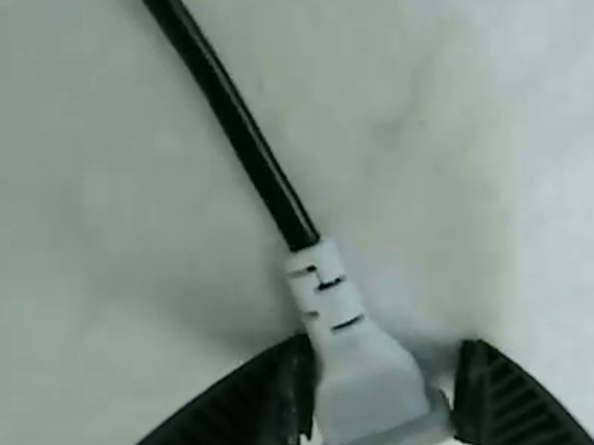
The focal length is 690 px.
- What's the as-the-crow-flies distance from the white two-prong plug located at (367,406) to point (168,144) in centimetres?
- around 5.3 centimeters
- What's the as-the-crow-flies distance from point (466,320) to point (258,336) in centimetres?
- around 3.5 centimeters
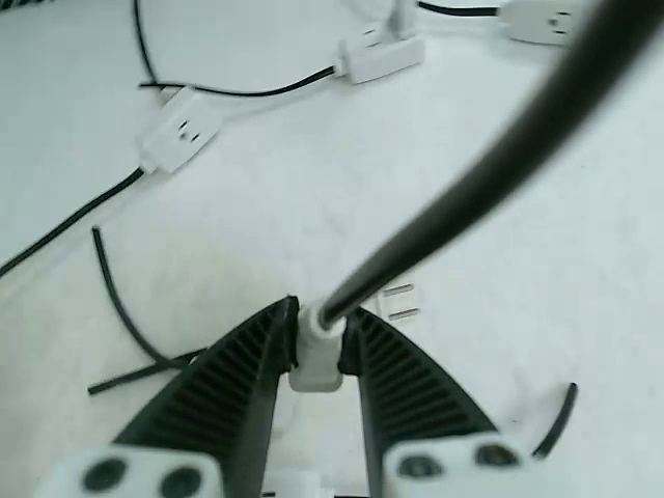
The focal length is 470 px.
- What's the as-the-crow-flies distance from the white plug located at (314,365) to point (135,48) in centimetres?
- around 33.2 centimeters
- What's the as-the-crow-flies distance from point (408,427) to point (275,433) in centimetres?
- around 15.2 centimeters
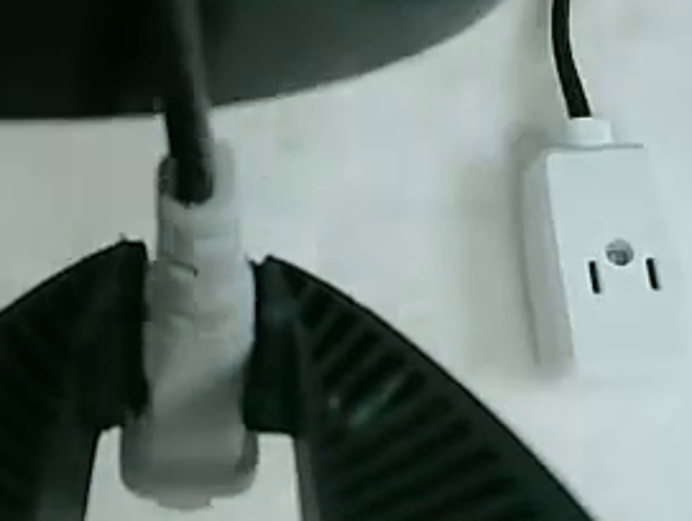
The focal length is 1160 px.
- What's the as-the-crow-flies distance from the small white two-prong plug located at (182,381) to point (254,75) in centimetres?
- around 3.4 centimeters
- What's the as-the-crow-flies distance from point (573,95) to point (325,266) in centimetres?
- around 6.9 centimeters
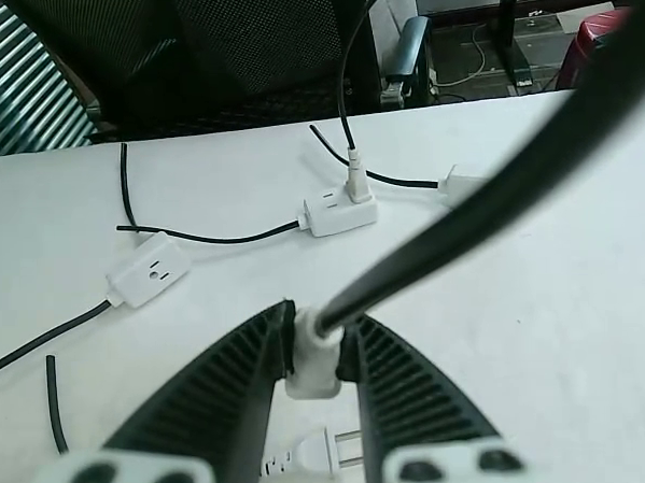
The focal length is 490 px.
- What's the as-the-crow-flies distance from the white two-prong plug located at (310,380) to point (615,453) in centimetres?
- around 17.1 centimeters
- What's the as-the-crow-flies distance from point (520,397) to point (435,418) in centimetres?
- around 17.5 centimeters
